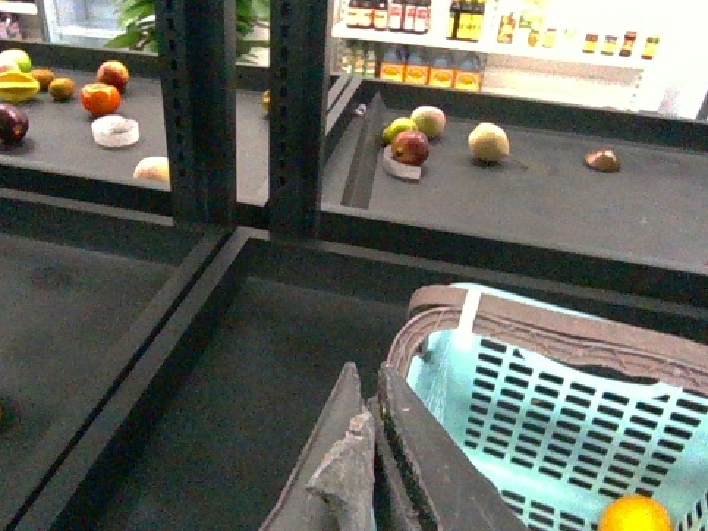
Prompt: What is the depth value of the spot at pixel column 626, row 424?
Response: about 0.525m

Prompt: Give the depth of the spot at pixel column 362, row 429 relative to the camera.
Response: about 0.082m

Prompt: Please tell me the depth of the spot at pixel column 169, row 335 as seen from the camera.
Response: about 0.649m

Prompt: What's the z-distance of the spot at pixel column 62, row 478 from the camera?
Response: about 0.485m

Prompt: What depth does the camera see the spot at pixel column 96, row 473 at?
Response: about 0.508m

Prompt: Is the spot at pixel column 399, row 148 or the spot at pixel column 411, row 448 the nearer one?
Response: the spot at pixel column 411, row 448

